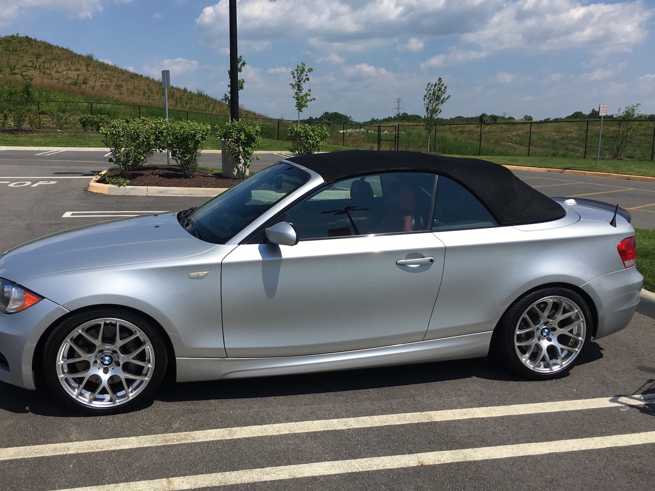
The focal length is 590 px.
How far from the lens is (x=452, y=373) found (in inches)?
182

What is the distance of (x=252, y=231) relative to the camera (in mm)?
3889

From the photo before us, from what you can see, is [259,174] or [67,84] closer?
[259,174]

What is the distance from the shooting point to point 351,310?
3.97 meters

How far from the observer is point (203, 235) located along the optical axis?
13.4 ft

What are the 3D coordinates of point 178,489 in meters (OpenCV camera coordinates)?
(-0.77, 1.27, 3.01)

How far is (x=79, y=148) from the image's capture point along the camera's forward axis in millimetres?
27936

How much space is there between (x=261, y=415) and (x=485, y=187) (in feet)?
7.65

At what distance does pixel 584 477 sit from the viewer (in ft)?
10.7

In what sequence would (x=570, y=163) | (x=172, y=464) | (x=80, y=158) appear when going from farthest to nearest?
(x=570, y=163), (x=80, y=158), (x=172, y=464)

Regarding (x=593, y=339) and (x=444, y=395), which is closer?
(x=444, y=395)

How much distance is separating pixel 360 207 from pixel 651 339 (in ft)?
10.3

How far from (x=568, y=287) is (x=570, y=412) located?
0.93 metres

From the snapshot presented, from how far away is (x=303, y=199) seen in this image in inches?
158

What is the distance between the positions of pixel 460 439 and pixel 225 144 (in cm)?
1270

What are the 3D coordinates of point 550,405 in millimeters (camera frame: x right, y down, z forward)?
(1536, 1107, 4100)

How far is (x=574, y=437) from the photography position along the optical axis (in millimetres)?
3670

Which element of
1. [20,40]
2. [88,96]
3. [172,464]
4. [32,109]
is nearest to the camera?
[172,464]

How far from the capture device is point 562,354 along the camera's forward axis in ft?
14.8

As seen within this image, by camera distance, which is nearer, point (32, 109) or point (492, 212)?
point (492, 212)

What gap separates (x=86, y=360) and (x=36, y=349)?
301 mm

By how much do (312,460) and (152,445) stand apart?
0.95 m

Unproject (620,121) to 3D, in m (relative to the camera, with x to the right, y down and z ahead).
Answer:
(15.62, -6.62, 32.19)
